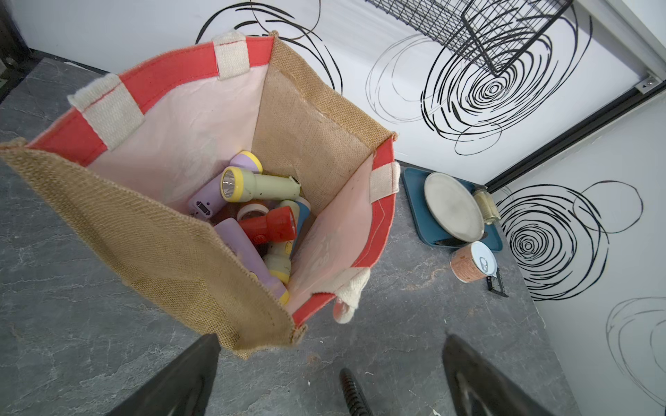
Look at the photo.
From the look of it, pixel [107, 260] is 22.3 centimeters from the camera.
Pixel [163, 111] sits 20.3 centimeters from the camera.
Pixel [183, 382] appears at a camera distance of 7.2 centimeters.
From the viewpoint of this photo, pixel [234, 397] is 29.3 centimeters away.
For pixel [83, 128] versus pixel [64, 88], the deeper object is pixel [64, 88].
The camera is separated from pixel [540, 68] by 49.9 centimeters.
